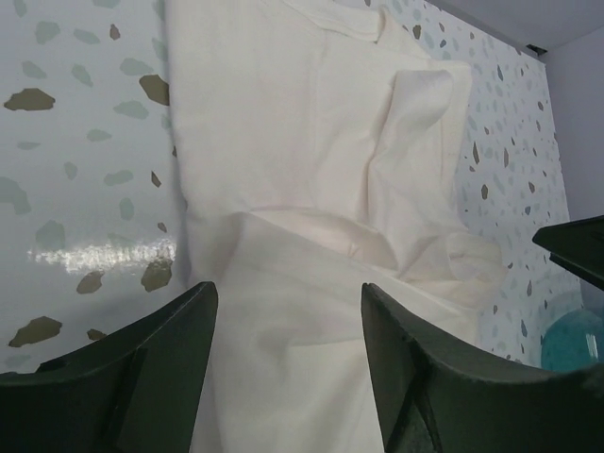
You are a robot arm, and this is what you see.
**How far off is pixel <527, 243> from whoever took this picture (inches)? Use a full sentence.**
In this image, the depth of pixel <527, 243> is roughly 18 inches.

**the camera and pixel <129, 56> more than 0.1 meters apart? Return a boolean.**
true

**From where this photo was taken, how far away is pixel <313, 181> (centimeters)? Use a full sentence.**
From the viewpoint of this photo, pixel <313, 181> is 27 centimeters away.

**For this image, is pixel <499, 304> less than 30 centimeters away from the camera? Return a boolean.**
false

